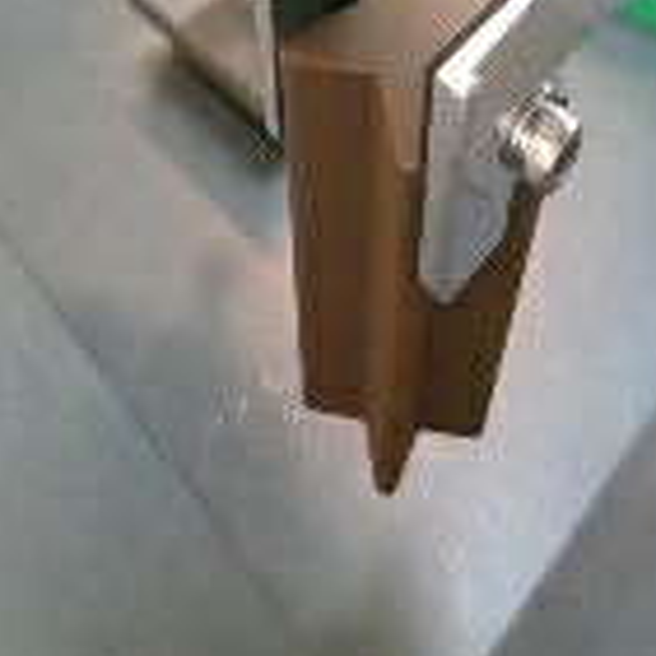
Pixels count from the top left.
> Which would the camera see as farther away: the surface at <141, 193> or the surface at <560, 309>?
The surface at <141, 193>.
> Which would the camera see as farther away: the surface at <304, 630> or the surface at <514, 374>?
The surface at <514, 374>.
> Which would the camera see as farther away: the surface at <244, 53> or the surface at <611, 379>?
The surface at <244, 53>.
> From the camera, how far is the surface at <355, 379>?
18.6 cm.
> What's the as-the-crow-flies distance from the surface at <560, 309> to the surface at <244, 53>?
22.0 cm.
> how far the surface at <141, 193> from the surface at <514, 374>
20.8 cm.
